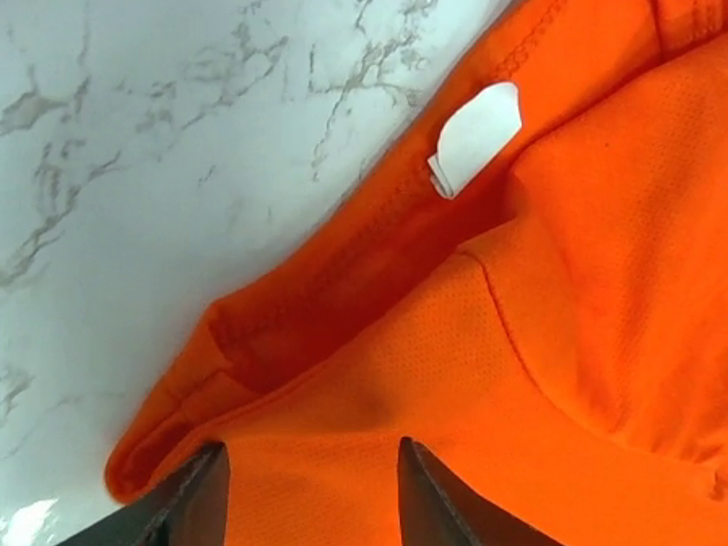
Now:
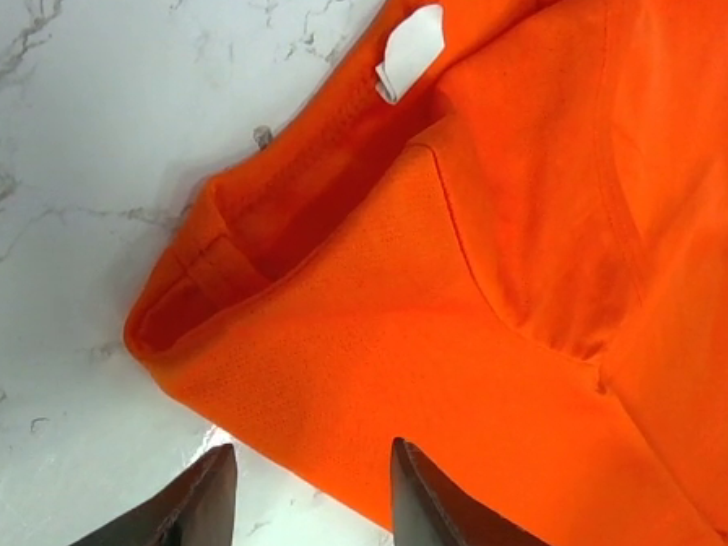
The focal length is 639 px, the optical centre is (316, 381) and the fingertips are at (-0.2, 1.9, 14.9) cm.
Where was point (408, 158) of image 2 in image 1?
[455, 262]
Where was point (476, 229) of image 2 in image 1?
[553, 328]
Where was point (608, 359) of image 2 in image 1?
out of view
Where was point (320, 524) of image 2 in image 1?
out of view
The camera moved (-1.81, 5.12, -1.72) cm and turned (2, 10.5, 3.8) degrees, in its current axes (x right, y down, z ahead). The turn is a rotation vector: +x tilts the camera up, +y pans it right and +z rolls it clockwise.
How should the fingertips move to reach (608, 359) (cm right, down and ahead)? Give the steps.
Same point in image 1: out of view, so can't triangulate
Depth by eye ≈ 32.0 cm
Right of the camera = (x - centre x) · depth / focal length = (608 - 316) · 32.0 / 639 = 14.6 cm
Down from the camera = (y - centre y) · depth / focal length = (359 - 381) · 32.0 / 639 = -1.1 cm
From the fingertips = (right, down, depth) - fingertips = (14.6, -1.1, 32.0) - (-0.2, 1.9, 14.9) = (14.8, -3.0, 17.1) cm
If I closed now, would that point be between the fingertips? no
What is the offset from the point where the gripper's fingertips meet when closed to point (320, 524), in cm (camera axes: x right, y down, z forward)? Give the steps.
Same point in image 1: out of view, so can't triangulate
Depth by eye ≈ 22.8 cm
Right of the camera = (x - centre x) · depth / focal length = (320 - 316) · 22.8 / 639 = 0.1 cm
Down from the camera = (y - centre y) · depth / focal length = (524 - 381) · 22.8 / 639 = 5.1 cm
From the fingertips = (right, down, depth) - fingertips = (0.1, 5.1, 22.8) - (-0.2, 1.9, 14.9) = (0.3, 3.2, 7.9) cm
If I closed now, would that point be between the fingertips? no
